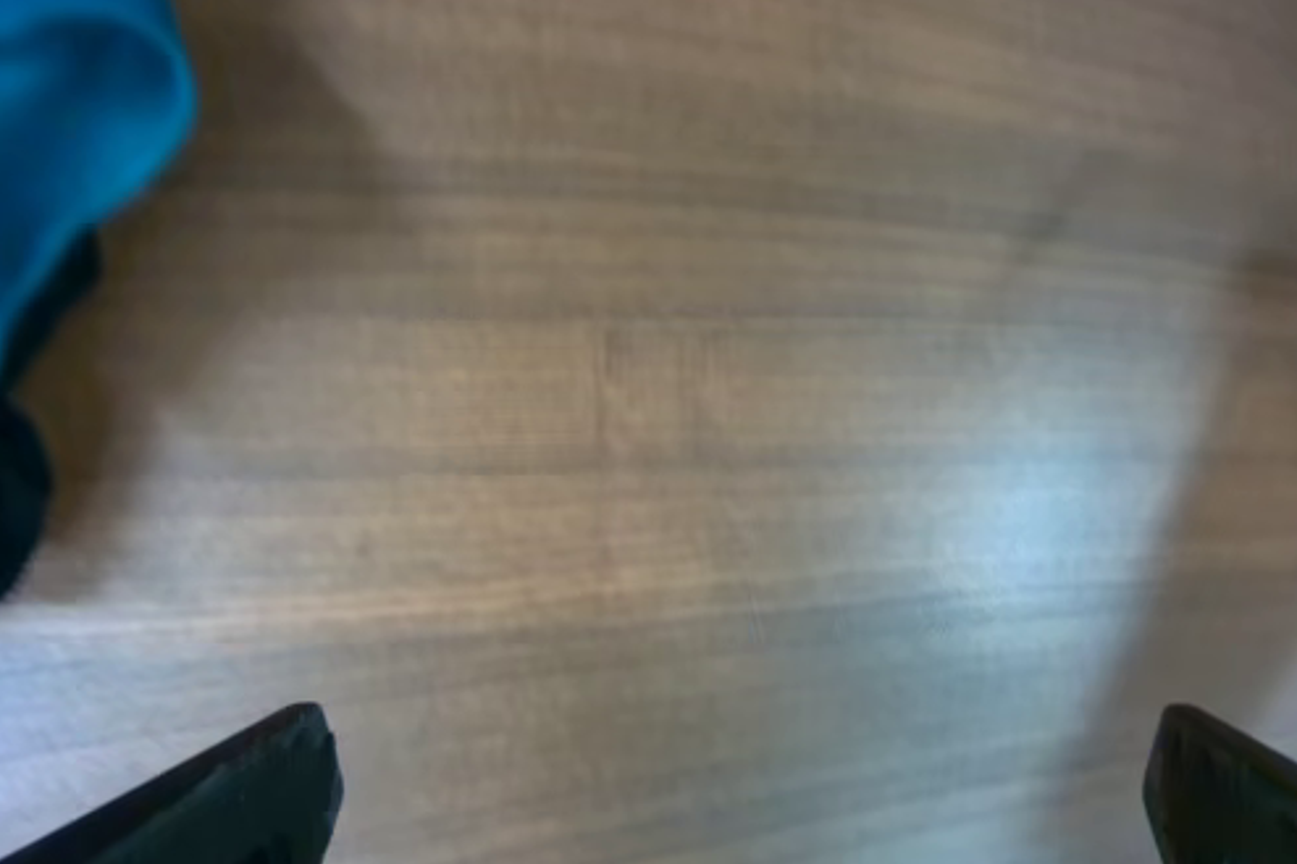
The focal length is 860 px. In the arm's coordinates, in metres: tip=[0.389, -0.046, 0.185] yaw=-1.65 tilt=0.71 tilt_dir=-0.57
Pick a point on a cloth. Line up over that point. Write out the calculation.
Cloth: at (51, 87)
Where the gripper would land: (518, 636)
Error right in the picture ~ -0.108 m
Error up in the picture ~ 0.115 m
Picture right, in the arm's axes = (cos(yaw), sin(yaw)) = (cos(-1.65), sin(-1.65)) = (-0.079, -0.997)
Picture up, in the arm's axes = (-sin(yaw), cos(yaw)) = (0.997, -0.079)
Move = error right * picture right + error up * picture up = -0.108 * (-0.079, -0.997) + 0.115 * (0.997, -0.079) = (0.123, 0.099) m
New position = tip + move = (0.389, -0.046) + (0.123, 0.099) = (0.512, 0.053) m
Distance to move = sqrt(0.123**2 + 0.099**2) = 0.158 m
Lined up before moving (within 0.02 m)? 0.158 >= 0.02, so no
